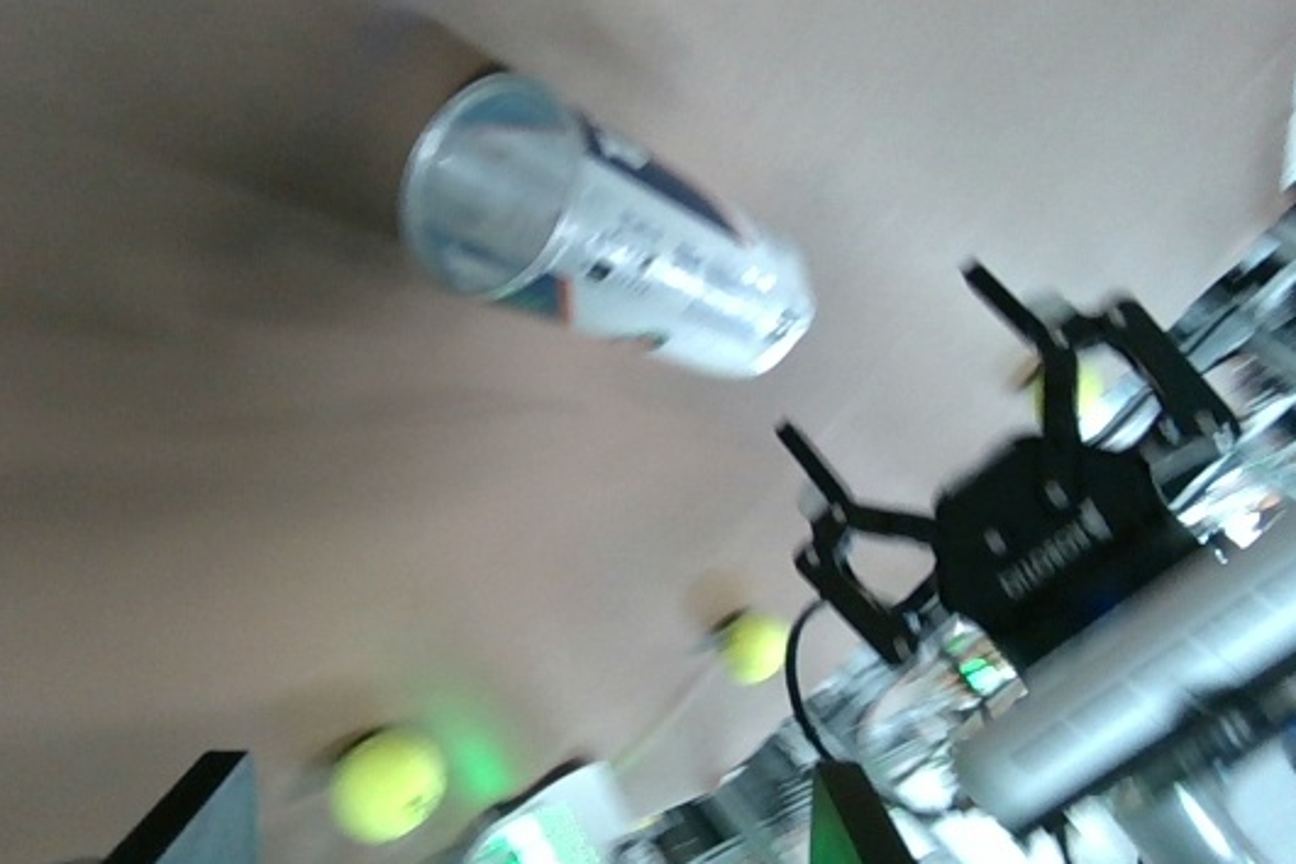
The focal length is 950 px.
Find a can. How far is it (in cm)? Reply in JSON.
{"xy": [533, 211], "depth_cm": 31.1}
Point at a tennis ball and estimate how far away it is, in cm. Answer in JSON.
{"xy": [386, 784], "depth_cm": 60.6}
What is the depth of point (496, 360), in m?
0.442
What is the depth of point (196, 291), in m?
0.317
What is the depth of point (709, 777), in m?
1.464
